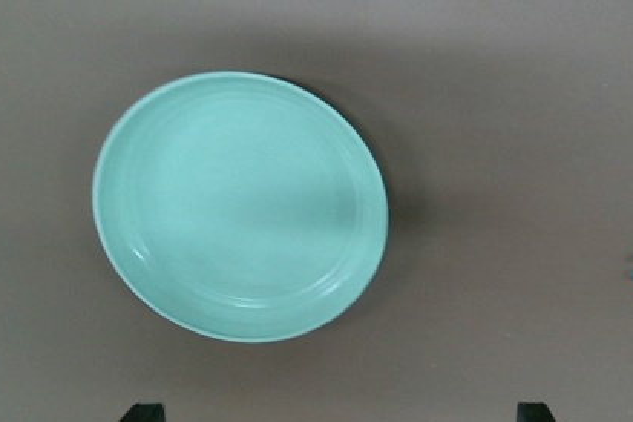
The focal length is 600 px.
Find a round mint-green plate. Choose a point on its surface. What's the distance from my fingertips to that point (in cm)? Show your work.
Where the fingertips would meet: at (342, 415), depth ~ 16.4 cm
Round mint-green plate: at (241, 211), depth ~ 42.1 cm
Forward = object depth - fingertip depth = 42.1 - 16.4 = 25.7 cm
Right of the fingertips ~ -8.8 cm
Down from the fingertips ~ -4.8 cm
Distance = sqrt(forward**2 + right**2 + down**2) = sqrt(25.7**2 + (-8.8)**2 + (-4.8)**2) = 27.6 cm
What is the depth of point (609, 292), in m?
0.452
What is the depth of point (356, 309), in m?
0.454
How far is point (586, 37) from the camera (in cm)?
38.6
